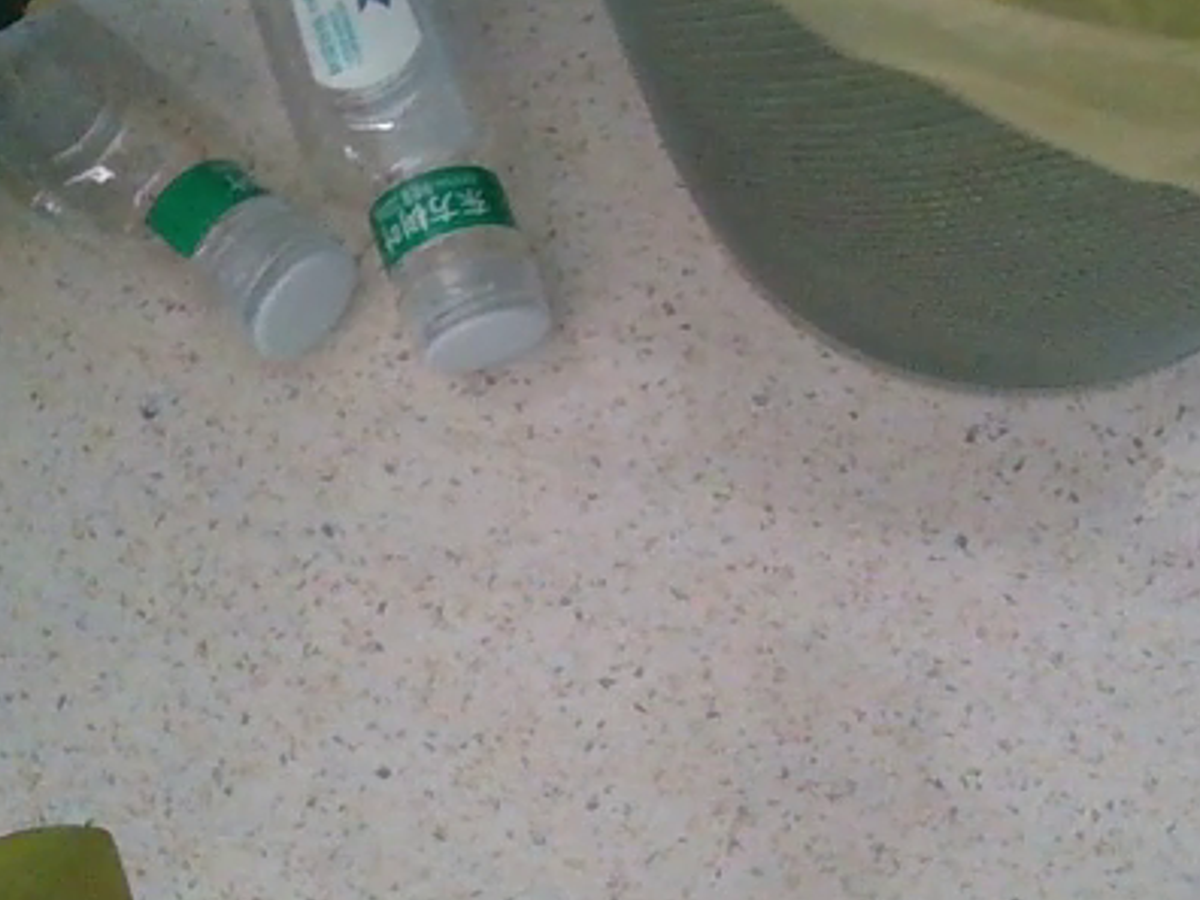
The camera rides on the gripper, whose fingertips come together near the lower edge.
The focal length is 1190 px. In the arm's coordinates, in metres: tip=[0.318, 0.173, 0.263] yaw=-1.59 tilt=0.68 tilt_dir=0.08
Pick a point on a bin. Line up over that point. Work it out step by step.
Bin: at (934, 222)
Going straight down, the gripper lands at: (778, 754)
Error right in the image ≈ 0.033 m
Error up in the image ≈ 0.096 m
Image right, in the arm's axes = (cos(yaw), sin(yaw)) = (cos(-1.59), sin(-1.59)) = (-0.019, -1.000)
Image up, in the arm's axes = (-sin(yaw), cos(yaw)) = (1.000, -0.019)
Move = error right * image right + error up * image up = 0.033 * (-0.019, -1.000) + 0.096 * (1.000, -0.019) = (0.095, -0.035) m
New position = tip + move = (0.318, 0.173) + (0.095, -0.035) = (0.413, 0.138) m
Distance to move = sqrt(0.095^2 + (-0.035)^2) = 0.101 m
Lined up before the move (within 0.02 m)? 0.101 >= 0.02, so no
